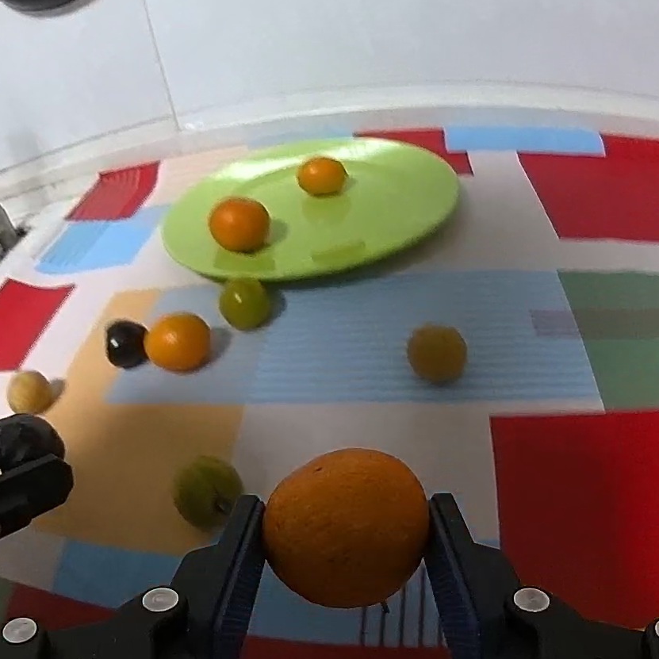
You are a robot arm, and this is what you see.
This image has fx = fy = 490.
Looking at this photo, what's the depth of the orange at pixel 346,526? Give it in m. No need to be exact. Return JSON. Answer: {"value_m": 0.10}
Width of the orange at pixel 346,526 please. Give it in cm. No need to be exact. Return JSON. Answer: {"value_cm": 4}
